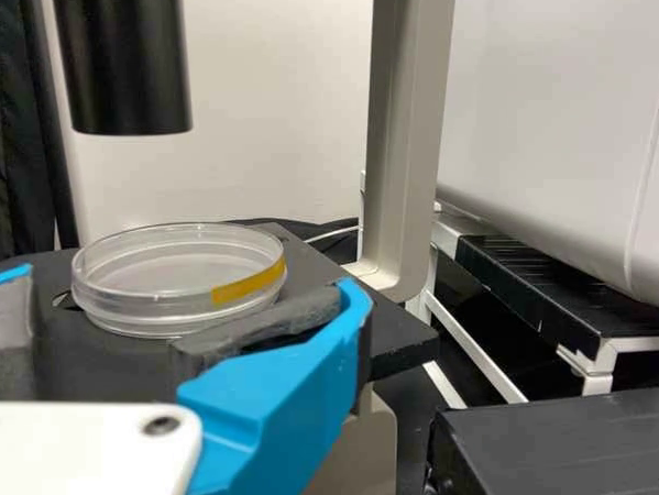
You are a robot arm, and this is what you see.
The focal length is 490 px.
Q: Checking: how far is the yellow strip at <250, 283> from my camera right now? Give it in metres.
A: Approximately 0.192 metres.
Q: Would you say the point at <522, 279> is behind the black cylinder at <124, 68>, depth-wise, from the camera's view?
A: yes
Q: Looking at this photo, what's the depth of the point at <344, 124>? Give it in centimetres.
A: Somewhere near 84.0 centimetres.
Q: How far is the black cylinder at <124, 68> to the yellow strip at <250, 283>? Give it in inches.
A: My estimate is 3.4 inches.
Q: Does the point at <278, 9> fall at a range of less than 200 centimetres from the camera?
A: yes
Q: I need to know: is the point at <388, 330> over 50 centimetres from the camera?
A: no
